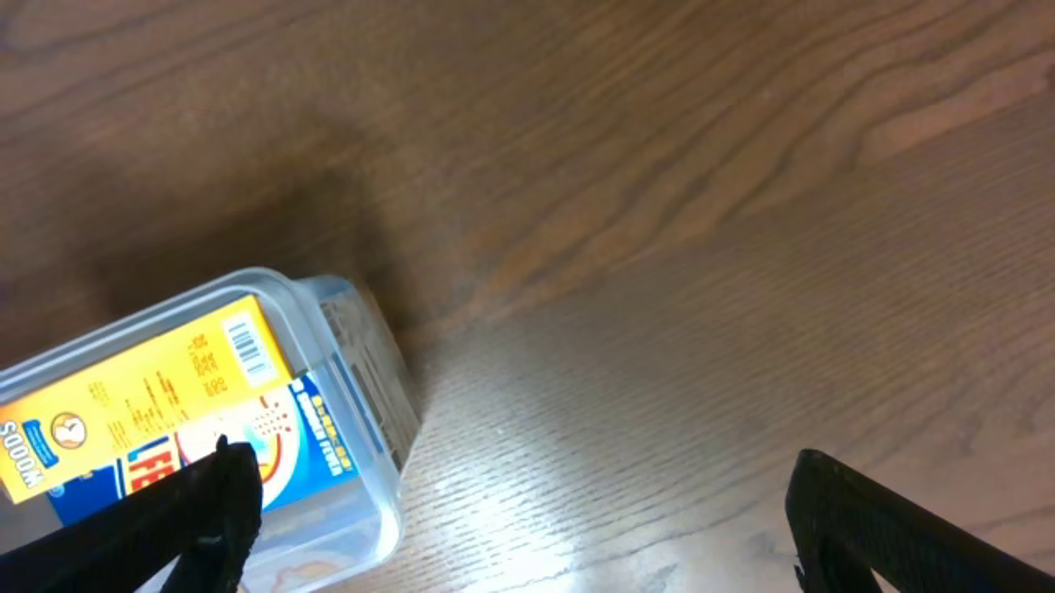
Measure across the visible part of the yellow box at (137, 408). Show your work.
Physical span ≈ 3.8 cm
Opposite edges: (114, 356), (151, 439)
Span in pixels = √((151 − 114)² + (439 − 356)²) = 91 px
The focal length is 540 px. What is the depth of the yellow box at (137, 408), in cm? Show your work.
Depth = focal length × physical span ÷ span in pixels = 540 × 3.8 ÷ 91 = 22.5 cm
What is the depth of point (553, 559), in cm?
32.2
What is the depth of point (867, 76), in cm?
28.2
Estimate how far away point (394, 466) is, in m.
0.242
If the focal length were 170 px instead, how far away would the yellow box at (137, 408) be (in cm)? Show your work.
Depth = focal length × physical span ÷ span in pixels = 170 × 3.8 ÷ 91 = 7.1 cm
